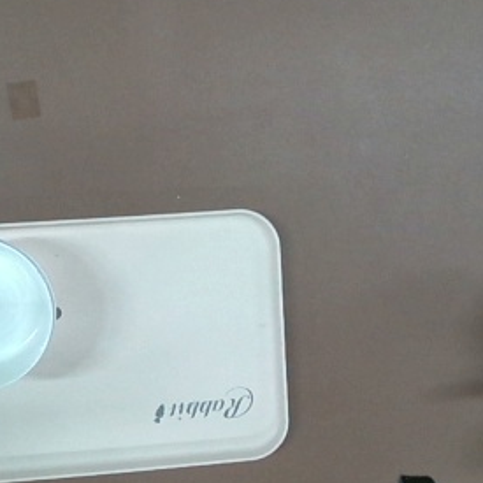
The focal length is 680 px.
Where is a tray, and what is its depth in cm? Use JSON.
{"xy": [160, 374], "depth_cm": 59.1}
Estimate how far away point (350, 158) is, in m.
0.59
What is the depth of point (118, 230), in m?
0.58
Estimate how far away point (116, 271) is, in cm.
58.0
